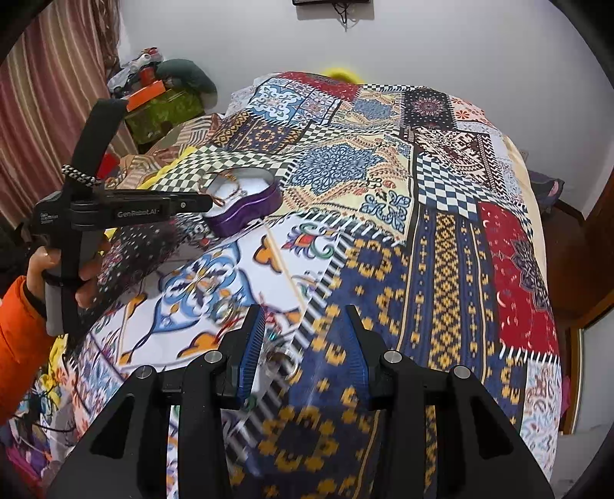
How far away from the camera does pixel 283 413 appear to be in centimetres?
11.1

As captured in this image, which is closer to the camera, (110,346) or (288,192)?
(110,346)

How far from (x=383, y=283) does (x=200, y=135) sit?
1.039m

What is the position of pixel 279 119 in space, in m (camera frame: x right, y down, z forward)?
(-0.046, -0.313, 0.488)

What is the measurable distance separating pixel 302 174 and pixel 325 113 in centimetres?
31.6

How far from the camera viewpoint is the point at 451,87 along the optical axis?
85.4cm

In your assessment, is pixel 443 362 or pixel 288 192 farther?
pixel 288 192

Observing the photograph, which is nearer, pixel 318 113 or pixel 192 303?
pixel 192 303

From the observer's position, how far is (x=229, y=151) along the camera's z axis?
0.447 meters

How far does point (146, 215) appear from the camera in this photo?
15.0cm

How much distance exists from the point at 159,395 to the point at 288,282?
0.130 metres

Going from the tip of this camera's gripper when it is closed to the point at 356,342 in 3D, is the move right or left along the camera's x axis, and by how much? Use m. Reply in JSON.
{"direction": "right", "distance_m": 0.022}

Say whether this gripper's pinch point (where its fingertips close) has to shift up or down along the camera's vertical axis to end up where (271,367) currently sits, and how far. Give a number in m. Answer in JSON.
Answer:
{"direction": "down", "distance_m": 0.033}

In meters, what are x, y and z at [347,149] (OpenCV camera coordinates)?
(0.075, -0.165, 0.345)

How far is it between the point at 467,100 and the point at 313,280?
145.3 centimetres

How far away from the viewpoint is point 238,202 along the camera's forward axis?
25.9cm

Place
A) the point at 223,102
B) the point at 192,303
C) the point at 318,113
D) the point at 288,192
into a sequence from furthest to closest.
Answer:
the point at 223,102 > the point at 318,113 > the point at 288,192 > the point at 192,303

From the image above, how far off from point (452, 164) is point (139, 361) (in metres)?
0.500

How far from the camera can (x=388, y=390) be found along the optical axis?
0.064m

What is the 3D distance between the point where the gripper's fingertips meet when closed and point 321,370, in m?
0.035

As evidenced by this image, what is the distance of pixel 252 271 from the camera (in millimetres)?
191

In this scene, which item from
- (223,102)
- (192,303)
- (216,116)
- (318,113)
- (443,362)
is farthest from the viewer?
(223,102)

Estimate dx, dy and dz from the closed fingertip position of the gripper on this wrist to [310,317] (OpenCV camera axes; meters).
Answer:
(0.006, 0.006, 0.026)

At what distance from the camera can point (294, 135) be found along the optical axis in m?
0.469

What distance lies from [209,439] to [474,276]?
230 millimetres

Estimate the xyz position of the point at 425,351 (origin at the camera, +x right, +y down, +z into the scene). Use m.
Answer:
(0.087, 0.067, 0.137)

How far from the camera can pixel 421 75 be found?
0.884 metres
